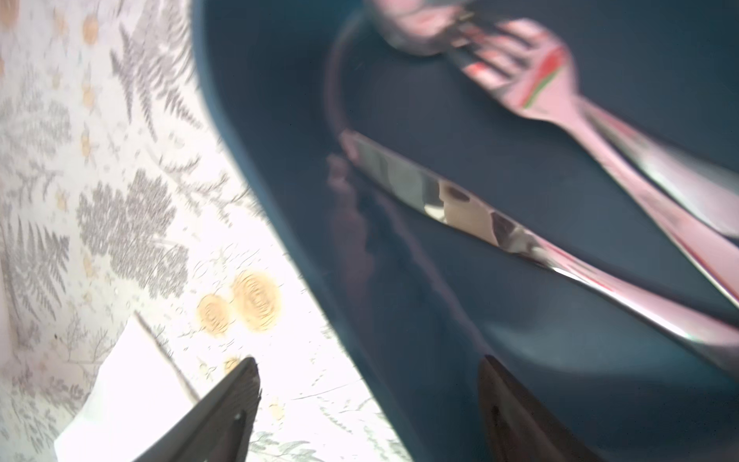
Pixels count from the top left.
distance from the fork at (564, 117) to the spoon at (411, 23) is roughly 7.1 cm
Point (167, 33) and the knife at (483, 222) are 21.8 cm apart.
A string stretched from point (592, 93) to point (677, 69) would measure 2.4 cm.
